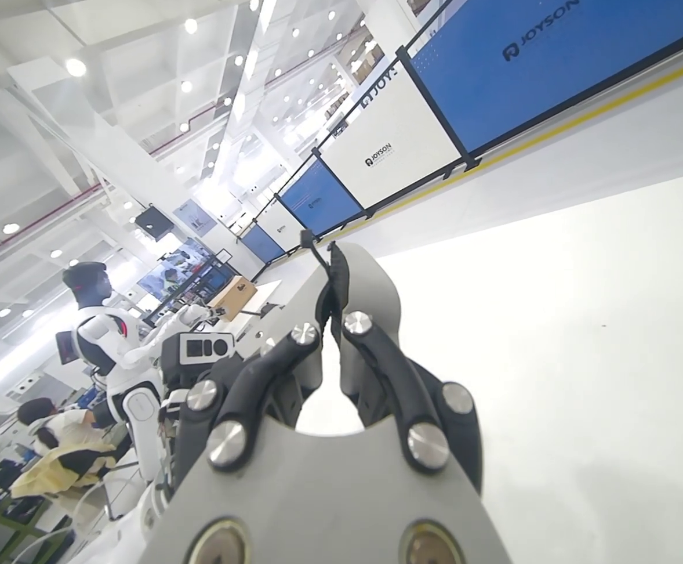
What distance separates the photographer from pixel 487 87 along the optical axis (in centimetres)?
180.7

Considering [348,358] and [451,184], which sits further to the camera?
[451,184]

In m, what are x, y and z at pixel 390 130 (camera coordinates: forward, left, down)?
(2.354, -0.474, -1.416)

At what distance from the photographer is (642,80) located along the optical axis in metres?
1.42

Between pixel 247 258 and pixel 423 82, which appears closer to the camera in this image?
pixel 423 82

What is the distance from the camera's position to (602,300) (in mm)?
288

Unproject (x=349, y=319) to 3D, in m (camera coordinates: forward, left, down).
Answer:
(0.090, -0.003, 0.012)

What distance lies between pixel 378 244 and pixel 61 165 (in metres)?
5.71

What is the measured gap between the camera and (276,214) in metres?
4.26

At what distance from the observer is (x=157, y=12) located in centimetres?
343.3

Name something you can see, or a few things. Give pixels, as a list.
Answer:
- black zip tie (312, 246)

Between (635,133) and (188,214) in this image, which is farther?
(188,214)

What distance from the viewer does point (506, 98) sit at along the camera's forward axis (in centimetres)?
180.9

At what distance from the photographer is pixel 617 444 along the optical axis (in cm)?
21.3

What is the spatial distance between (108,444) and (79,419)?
1.088 ft

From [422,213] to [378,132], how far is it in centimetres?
90.6

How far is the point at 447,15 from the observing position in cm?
163.0

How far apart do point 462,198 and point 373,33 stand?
14.703 feet
